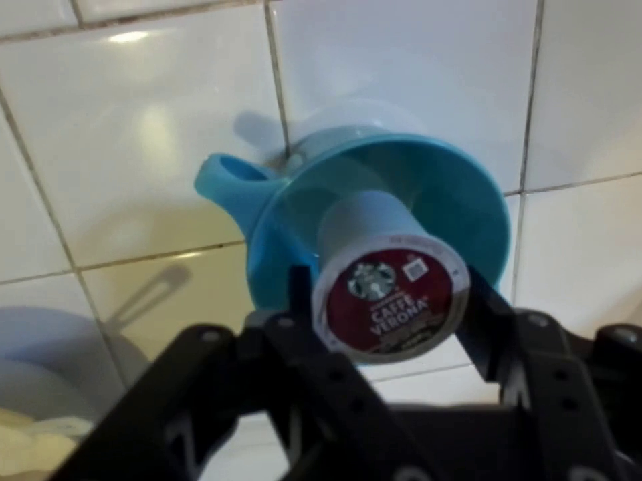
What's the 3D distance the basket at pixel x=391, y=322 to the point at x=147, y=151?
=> Basket not visible.
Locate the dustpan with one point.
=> No dustpan in this image.
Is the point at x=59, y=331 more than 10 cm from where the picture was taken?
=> Yes.
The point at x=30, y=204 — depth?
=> 21.5 cm.
